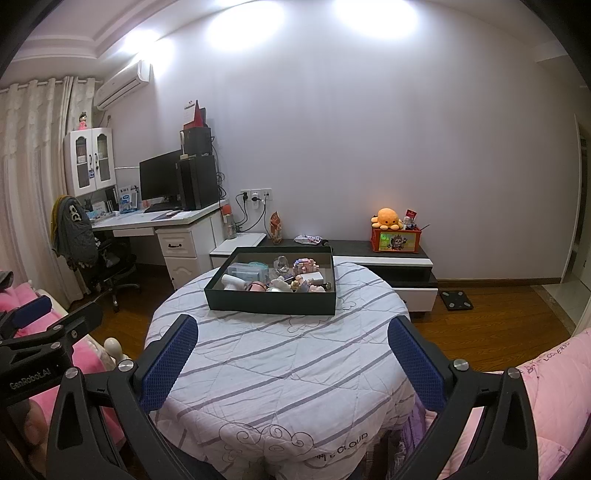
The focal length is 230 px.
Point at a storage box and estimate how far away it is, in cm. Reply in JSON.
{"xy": [253, 302], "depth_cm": 45.6}
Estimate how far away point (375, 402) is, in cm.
25.4
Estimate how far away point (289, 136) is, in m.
1.447
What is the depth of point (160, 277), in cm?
206.9
